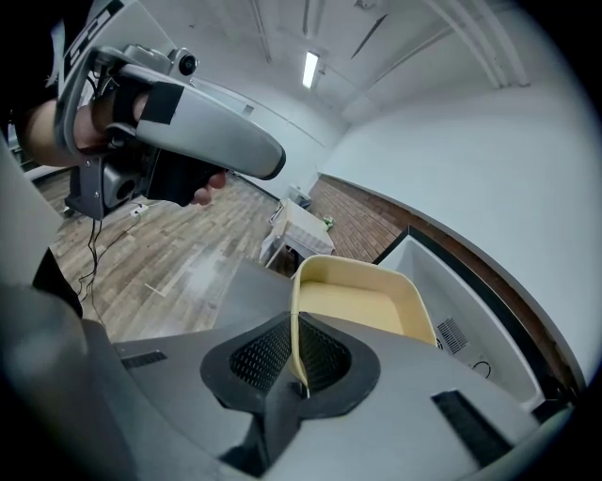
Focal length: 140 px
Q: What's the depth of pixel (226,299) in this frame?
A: 0.41 m
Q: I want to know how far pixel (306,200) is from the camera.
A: 2.94 m
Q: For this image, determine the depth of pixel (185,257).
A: 1.15 m
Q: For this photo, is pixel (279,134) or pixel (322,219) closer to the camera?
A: Pixel (322,219)
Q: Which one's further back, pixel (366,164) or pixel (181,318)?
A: Pixel (366,164)
